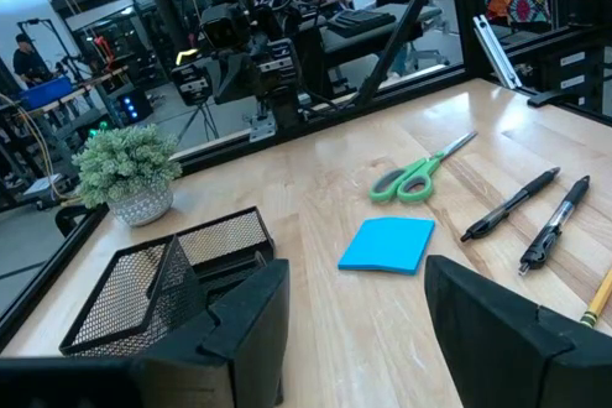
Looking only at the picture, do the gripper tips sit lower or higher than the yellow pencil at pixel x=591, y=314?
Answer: higher
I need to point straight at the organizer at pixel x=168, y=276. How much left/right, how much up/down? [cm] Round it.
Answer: left: 12 and down: 9
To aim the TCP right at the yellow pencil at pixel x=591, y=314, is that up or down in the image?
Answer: down
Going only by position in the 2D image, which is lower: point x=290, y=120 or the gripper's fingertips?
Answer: the gripper's fingertips
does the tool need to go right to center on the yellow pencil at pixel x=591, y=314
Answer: yep
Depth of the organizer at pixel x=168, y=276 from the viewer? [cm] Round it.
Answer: 28
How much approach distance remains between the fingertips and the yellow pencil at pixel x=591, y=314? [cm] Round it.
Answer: 12
